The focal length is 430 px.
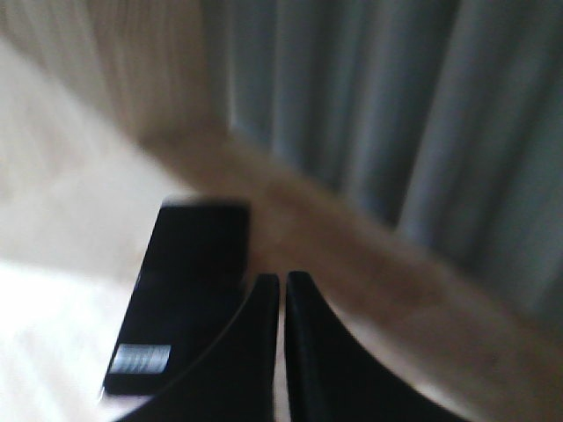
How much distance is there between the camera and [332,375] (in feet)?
0.23

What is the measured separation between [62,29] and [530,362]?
41.2 centimetres

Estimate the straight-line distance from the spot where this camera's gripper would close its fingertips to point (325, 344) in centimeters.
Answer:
4.0

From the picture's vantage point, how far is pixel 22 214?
0.37 metres

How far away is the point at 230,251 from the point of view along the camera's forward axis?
0.34 m

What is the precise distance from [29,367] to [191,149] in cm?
26.6

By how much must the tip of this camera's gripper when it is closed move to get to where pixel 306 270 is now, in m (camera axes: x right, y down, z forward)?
(0.019, 0.027, 0.216)

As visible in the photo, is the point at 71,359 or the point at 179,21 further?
the point at 179,21

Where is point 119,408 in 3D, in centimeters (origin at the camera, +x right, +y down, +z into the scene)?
(-9.1, 11.8, 24.5)

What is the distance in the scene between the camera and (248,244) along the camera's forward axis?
355 millimetres

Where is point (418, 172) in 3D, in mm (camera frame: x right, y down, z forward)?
(112, -20, 359)

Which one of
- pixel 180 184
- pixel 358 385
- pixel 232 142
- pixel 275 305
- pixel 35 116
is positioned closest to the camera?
pixel 358 385

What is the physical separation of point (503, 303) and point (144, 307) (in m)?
0.25

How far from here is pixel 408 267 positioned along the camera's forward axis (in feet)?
1.14

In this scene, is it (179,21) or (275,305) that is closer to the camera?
(275,305)

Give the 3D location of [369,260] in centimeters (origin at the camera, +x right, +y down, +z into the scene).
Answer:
(7.0, 5.1, 35.0)

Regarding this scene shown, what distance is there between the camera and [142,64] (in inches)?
16.12

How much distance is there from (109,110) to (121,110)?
1.2 centimetres

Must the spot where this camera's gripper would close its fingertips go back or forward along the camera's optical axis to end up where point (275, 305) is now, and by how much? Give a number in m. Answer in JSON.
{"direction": "back", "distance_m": 0.024}

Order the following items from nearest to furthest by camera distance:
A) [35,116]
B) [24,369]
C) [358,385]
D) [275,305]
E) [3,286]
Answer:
1. [358,385]
2. [275,305]
3. [24,369]
4. [3,286]
5. [35,116]

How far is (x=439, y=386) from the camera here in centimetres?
26.3

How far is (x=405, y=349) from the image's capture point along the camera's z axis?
282 millimetres

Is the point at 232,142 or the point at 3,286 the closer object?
the point at 3,286

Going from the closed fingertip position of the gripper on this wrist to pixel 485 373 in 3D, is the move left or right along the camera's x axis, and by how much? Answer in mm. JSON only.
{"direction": "right", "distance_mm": 125}

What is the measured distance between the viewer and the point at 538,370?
27.4 centimetres

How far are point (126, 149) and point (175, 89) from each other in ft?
0.26
